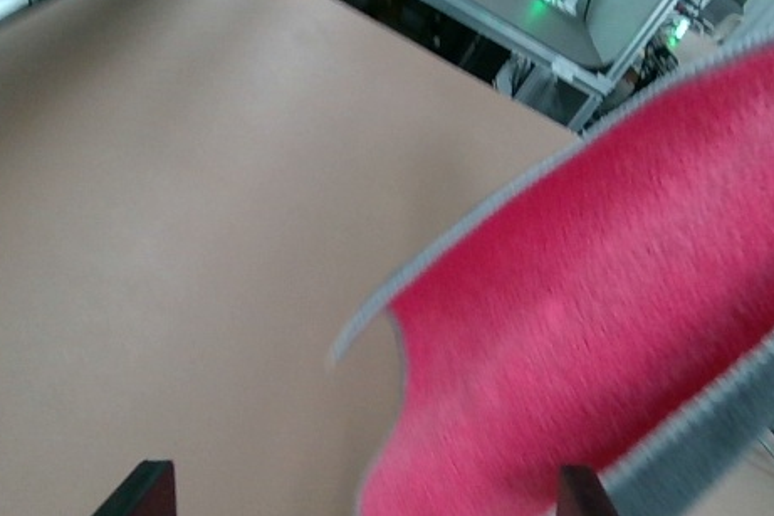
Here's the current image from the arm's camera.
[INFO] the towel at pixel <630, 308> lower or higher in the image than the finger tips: higher
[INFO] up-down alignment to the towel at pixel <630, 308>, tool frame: up 3.3cm
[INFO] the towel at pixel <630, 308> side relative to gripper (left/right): right
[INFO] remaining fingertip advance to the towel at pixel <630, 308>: 4.7cm
